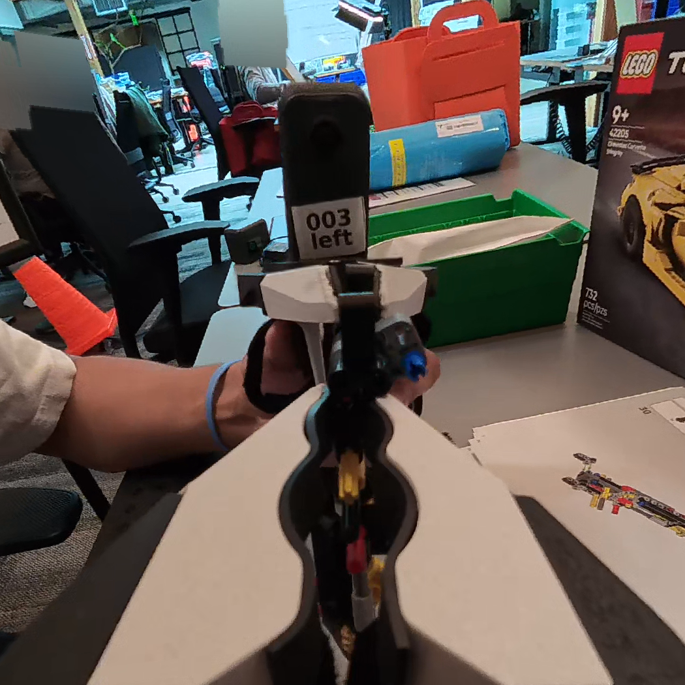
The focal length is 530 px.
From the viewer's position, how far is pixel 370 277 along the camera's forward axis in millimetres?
159

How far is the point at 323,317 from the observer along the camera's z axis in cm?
16.7

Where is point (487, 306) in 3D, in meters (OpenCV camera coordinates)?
(0.157, -0.032, 0.583)

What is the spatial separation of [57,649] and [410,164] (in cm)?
130.9

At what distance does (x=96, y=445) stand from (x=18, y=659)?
41.5cm

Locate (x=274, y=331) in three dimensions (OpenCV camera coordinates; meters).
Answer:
(-0.028, -0.002, 0.224)

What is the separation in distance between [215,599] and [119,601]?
0.045 ft

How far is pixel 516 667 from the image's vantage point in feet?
0.193

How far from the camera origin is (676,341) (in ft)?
1.558

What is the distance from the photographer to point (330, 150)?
0.946ft

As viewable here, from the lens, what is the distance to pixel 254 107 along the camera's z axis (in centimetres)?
320.4

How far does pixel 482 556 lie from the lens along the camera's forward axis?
7.7 cm

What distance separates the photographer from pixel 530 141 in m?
4.727

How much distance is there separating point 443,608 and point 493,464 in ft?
1.182

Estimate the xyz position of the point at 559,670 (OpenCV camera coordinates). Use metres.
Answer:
(0.027, 0.041, 0.058)

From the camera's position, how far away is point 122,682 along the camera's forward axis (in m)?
0.058
